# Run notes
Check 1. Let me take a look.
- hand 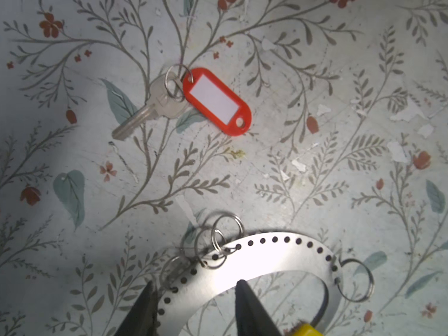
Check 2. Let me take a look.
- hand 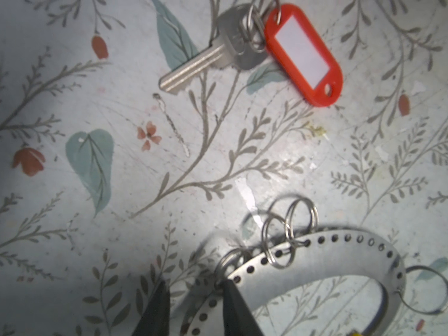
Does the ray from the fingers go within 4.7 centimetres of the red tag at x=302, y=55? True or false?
False
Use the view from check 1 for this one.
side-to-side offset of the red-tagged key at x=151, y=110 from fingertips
For the red-tagged key at x=151, y=110: 2.6 centimetres left.
